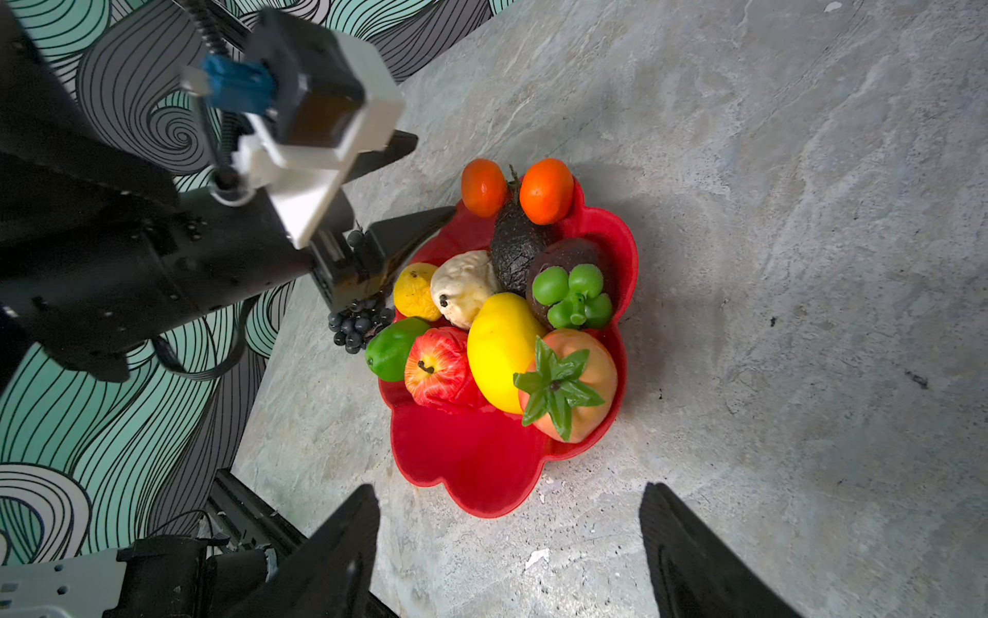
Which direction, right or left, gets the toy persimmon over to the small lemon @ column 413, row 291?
left
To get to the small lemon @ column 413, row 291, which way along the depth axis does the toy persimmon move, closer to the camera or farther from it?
farther
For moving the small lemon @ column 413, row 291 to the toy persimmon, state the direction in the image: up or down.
down
